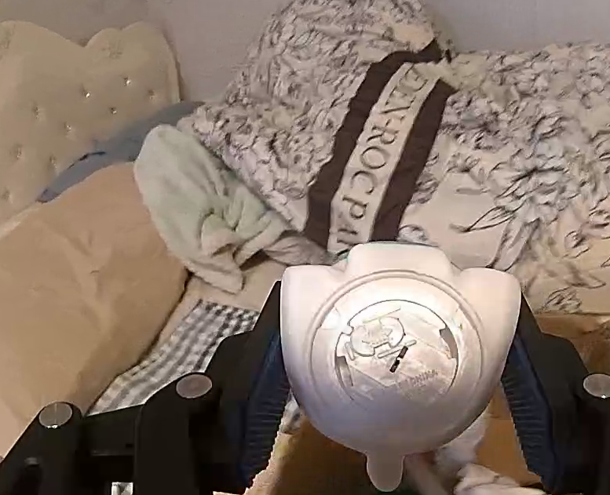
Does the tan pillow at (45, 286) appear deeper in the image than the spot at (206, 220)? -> nope
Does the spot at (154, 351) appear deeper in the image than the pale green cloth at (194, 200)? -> nope
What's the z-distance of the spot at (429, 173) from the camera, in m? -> 0.586 m
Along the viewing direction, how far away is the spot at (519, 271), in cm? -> 54.3 cm
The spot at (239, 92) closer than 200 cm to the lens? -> yep
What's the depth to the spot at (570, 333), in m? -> 0.367 m
